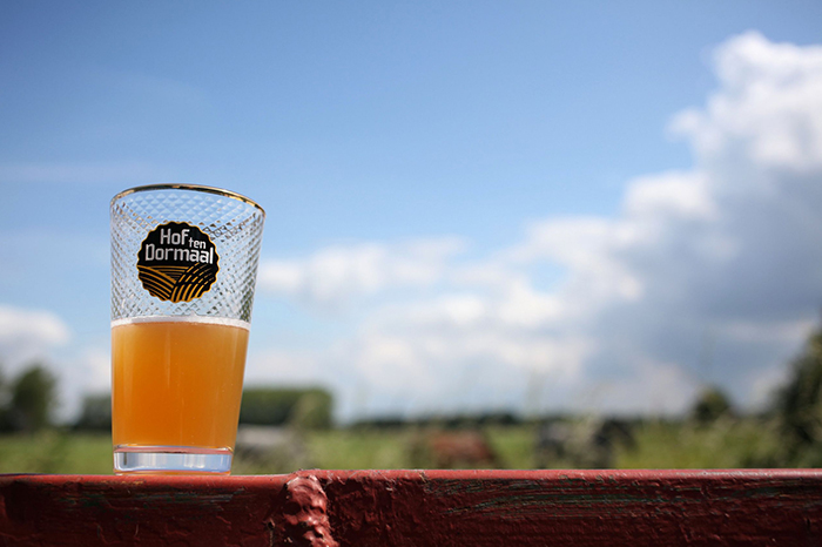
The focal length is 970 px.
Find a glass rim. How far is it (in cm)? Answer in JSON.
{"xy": [190, 188], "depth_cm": 51.5}
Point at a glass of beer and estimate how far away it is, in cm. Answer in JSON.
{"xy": [180, 325], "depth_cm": 51.0}
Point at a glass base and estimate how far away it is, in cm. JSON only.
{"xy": [172, 460], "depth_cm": 49.2}
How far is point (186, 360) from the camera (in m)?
0.51
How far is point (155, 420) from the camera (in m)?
0.50
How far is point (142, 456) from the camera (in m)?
0.49
